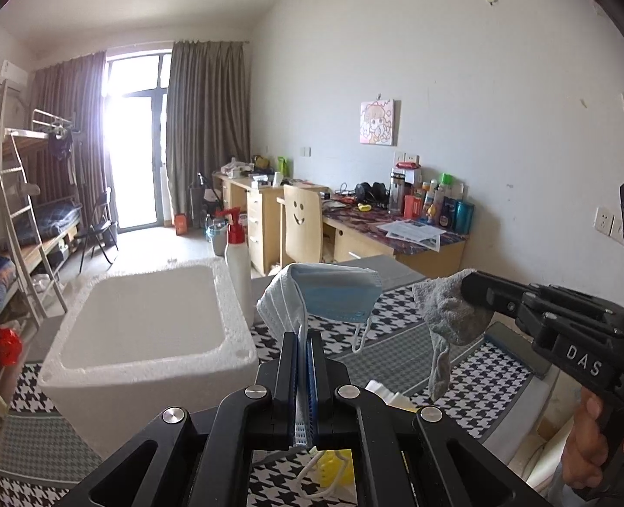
Q: Give the depth of the blue face mask at column 333, row 293 relative to the camera. Roughly is fine. Use a full sentence.
A: The camera's distance to the blue face mask at column 333, row 293 comes out to 150 mm.
Q: Not the pixel distance, the real one: how far is the spot at pixel column 379, row 203 from the blue face mask at column 333, row 293? Roughly is fine. Use a full sentence.
A: The actual distance between the spot at pixel column 379, row 203 and the blue face mask at column 333, row 293 is close to 1334 mm.
Q: The white foam box at column 146, row 328: more than 120 mm from the lens or not?
A: Yes.
Q: how far away is the spot at pixel column 493, row 139 from the camera in this shot
Roughly is fine. Use a full sentence.
A: The camera is separated from the spot at pixel column 493, row 139 by 918 mm.
Q: Depth estimate for the spot at pixel column 181, row 77, please. Roughly is fine. Use a full sentence.
A: The camera is separated from the spot at pixel column 181, row 77 by 2695 mm.
Q: Give me the range from the camera to the spot at pixel column 258, row 410. Roughly is fine. Use a full sentence.
A: The spot at pixel column 258, row 410 appears at a camera distance of 71 mm.
